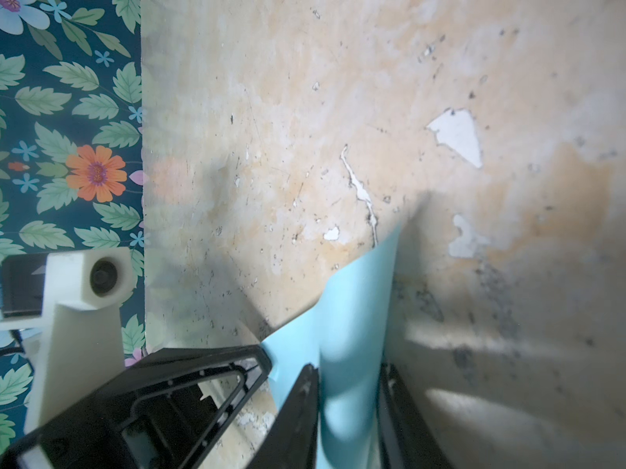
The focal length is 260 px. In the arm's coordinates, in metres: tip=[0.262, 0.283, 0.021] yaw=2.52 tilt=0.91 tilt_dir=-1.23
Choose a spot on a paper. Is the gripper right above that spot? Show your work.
Paper: at (351, 345)
Going straight down, the gripper lands at: (341, 378)
Gap right in the image ≈ 0.003 m
Gap up in the image ≈ 0.012 m
Image right, in the arm's axes = (cos(yaw), sin(yaw)) = (cos(2.52), sin(2.52)) = (-0.813, 0.582)
Image up, in the arm's axes = (-sin(yaw), cos(yaw)) = (-0.582, -0.813)
Move = gap right × image right + gap up × image up = 0.003 × (-0.813, 0.582) + 0.012 × (-0.582, -0.813) = (-0.009, -0.008) m
Target = tip + move = (0.262, 0.283) + (-0.009, -0.008) = (0.253, 0.275) m
Length of the move = √((-0.009)² + (-0.008)²) = 0.012 m
Lined up (within 0.02 m)? 0.012 < 0.02, so yes
